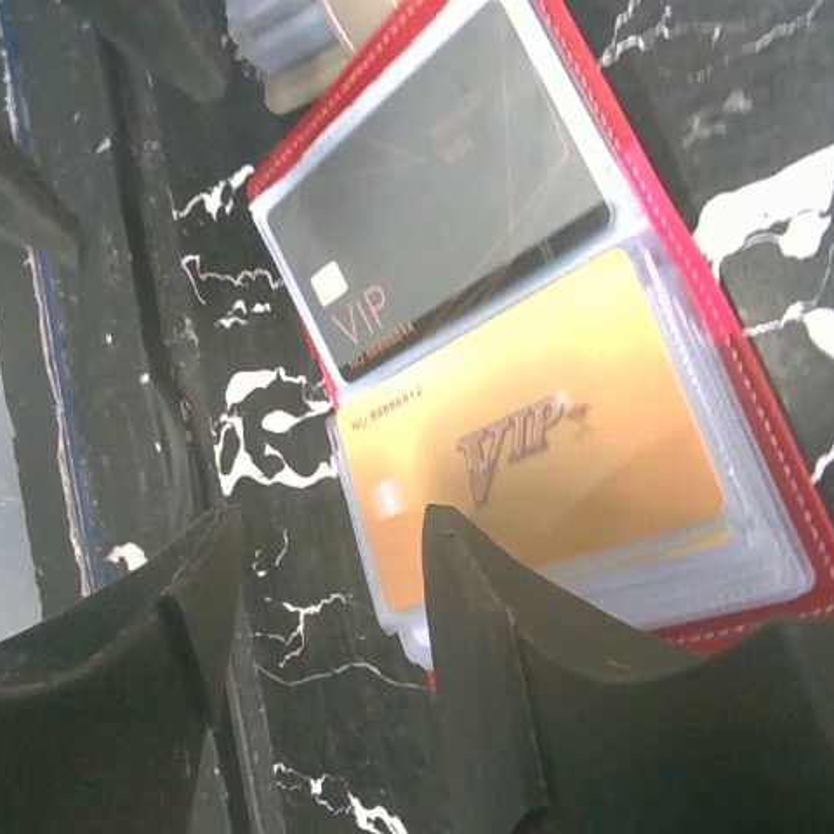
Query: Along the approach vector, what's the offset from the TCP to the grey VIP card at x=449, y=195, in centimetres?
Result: 7.0 cm
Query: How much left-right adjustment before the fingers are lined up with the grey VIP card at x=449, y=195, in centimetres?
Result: 2.8 cm right
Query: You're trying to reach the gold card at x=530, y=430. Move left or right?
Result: right
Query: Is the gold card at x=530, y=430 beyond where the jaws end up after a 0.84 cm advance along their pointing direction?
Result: yes
